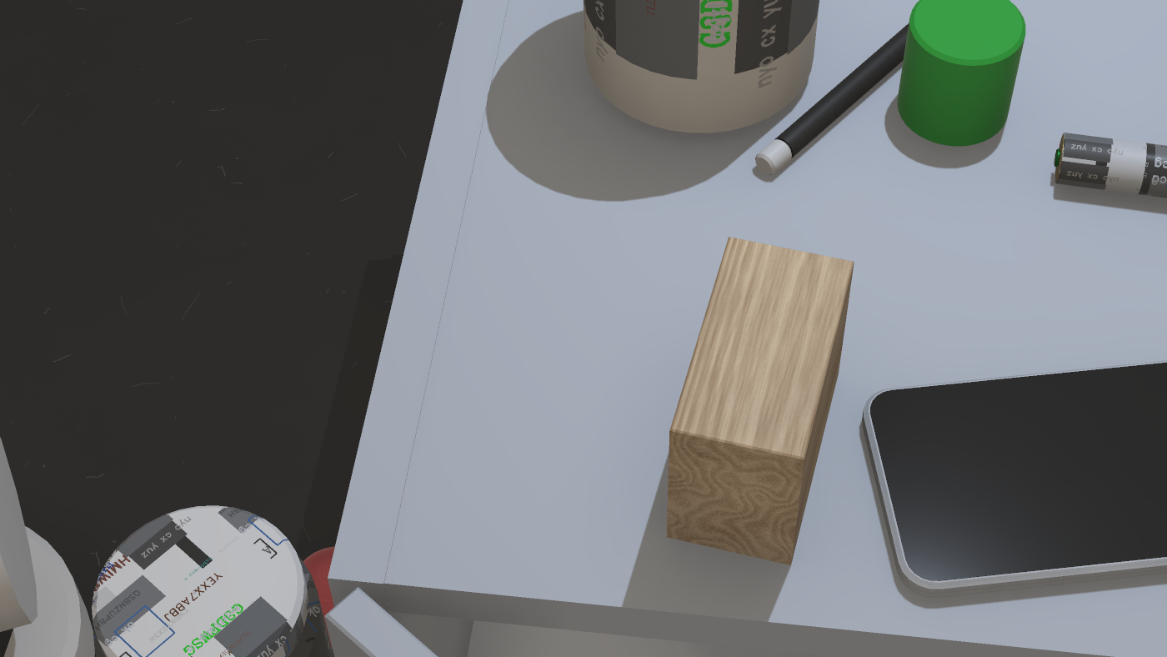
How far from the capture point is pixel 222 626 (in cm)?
68.0

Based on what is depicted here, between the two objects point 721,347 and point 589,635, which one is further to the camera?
point 589,635

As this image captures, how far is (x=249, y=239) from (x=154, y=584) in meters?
0.320

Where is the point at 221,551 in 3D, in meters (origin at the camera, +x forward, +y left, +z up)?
(0.699, 0.128, -0.079)

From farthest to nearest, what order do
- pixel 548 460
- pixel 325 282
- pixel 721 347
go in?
pixel 325 282
pixel 548 460
pixel 721 347

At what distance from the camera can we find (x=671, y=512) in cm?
60.8

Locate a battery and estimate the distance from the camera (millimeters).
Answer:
[1112,165], 692 millimeters

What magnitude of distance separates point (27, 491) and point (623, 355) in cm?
35.4

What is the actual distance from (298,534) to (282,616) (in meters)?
0.195

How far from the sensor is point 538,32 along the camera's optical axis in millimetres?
760

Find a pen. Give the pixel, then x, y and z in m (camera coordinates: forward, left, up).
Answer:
[833,105], at (0.722, -0.091, 0.081)

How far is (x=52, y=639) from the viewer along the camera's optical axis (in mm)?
807

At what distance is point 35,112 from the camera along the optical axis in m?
1.038

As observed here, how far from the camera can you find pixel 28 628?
81.0cm

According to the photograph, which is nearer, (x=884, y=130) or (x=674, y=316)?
(x=674, y=316)

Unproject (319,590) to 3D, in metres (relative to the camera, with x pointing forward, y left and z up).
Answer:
(0.811, 0.108, -0.107)

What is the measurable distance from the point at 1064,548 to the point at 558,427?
16.4cm

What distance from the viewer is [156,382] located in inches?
36.57

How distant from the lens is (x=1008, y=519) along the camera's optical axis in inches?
24.14
